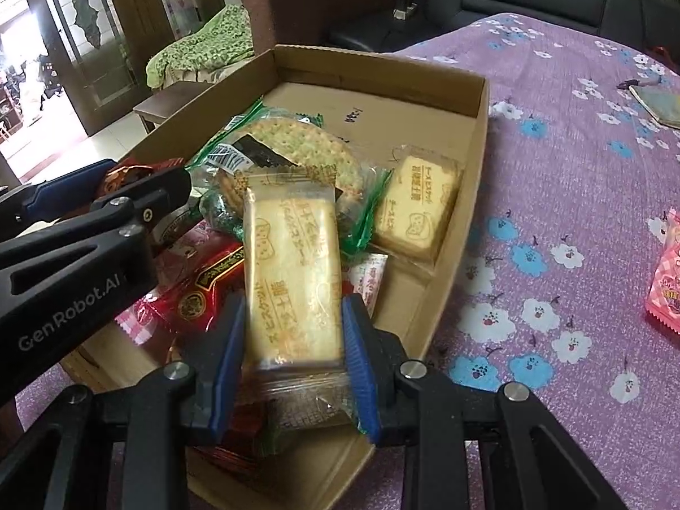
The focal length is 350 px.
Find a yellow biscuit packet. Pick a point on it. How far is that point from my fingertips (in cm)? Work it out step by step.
Where the fingertips would meet: at (297, 308), depth ~ 12.9 cm
Yellow biscuit packet: at (289, 213), depth ~ 14.0 cm
Ahead = object depth - fingertip depth = 14.0 - 12.9 = 1.1 cm
Right of the fingertips ~ -0.3 cm
Down from the fingertips ~ -3.6 cm
Straight-line distance = sqrt(ahead**2 + right**2 + down**2) = sqrt(1.1**2 + (-0.3)**2 + (-3.6)**2) = 3.8 cm
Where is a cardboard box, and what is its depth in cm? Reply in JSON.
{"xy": [396, 101], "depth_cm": 27.5}
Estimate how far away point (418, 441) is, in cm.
5.5
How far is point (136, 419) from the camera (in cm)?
5.9
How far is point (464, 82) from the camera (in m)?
0.23
